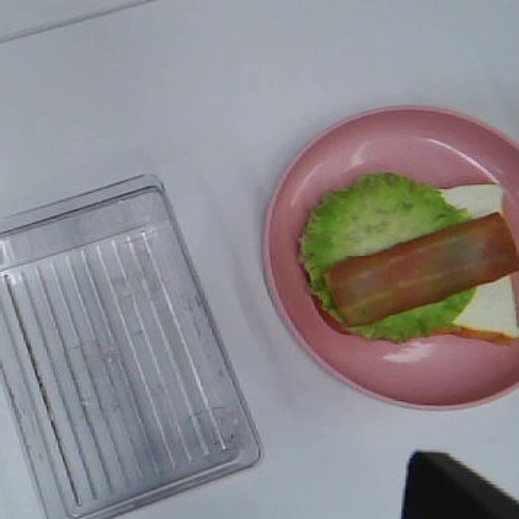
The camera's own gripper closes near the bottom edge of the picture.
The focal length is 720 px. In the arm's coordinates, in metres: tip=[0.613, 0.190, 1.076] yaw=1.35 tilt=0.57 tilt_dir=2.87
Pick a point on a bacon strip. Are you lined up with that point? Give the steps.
Bacon strip: pixel (417, 272)
Where the gripper would land: (143, 476)
Error right in the image ≈ 0.173 m
Error up in the image ≈ 0.133 m
Image right, in the arm's axes = (cos(yaw), sin(yaw)) = (cos(1.35), sin(1.35)) = (0.219, 0.976)
Image up, in the arm's axes = (-sin(yaw), cos(yaw)) = (-0.976, 0.219)
Move = error right · image right + error up · image up = 0.173 · (0.219, 0.976) + 0.133 · (-0.976, 0.219) = (-0.092, 0.198) m
Goal = tip + move = (0.613, 0.190) + (-0.092, 0.198) = (0.521, 0.388) m
Length of the move = √((-0.092)² + 0.198²) = 0.218 m
Lined up (within 0.02 m)? 0.218 ≥ 0.02, so no
